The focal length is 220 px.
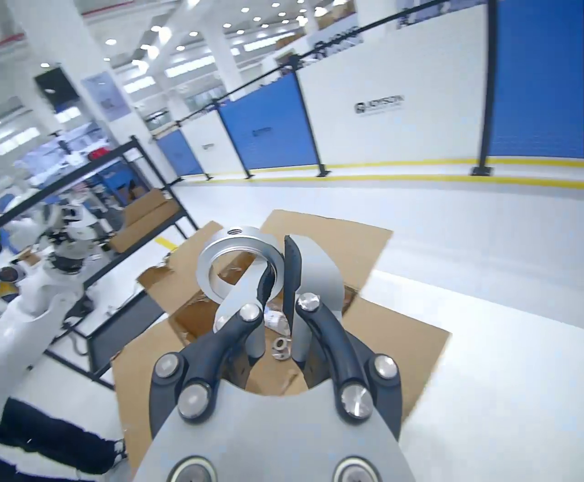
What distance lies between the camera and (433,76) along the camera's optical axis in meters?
1.480

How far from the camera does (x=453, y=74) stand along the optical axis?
139.8cm

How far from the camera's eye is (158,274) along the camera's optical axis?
1.616 ft

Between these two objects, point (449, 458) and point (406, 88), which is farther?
point (406, 88)

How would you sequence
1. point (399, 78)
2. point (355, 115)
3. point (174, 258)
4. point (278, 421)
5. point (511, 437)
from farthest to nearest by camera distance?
point (355, 115), point (399, 78), point (174, 258), point (511, 437), point (278, 421)

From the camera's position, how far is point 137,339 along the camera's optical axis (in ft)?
1.391

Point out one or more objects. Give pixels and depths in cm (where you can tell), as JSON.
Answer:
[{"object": "metal ring", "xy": [249, 238]}, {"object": "open box", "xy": [393, 346], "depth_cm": 25.1}]

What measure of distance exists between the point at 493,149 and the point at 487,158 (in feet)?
0.247

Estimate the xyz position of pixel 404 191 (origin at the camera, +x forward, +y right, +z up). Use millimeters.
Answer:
(1807, 953, 433)

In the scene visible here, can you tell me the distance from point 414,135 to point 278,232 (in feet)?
6.436

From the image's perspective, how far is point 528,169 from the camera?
1.424 m

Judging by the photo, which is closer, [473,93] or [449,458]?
[449,458]

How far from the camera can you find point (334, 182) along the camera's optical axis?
236.3 cm

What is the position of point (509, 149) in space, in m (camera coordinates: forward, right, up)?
(1.460, 1.576, 0.680)

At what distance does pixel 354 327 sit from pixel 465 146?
6.789ft

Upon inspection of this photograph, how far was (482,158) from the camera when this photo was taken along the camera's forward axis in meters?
1.604

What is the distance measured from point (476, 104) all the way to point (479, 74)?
0.627 ft

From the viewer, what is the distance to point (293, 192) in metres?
2.521
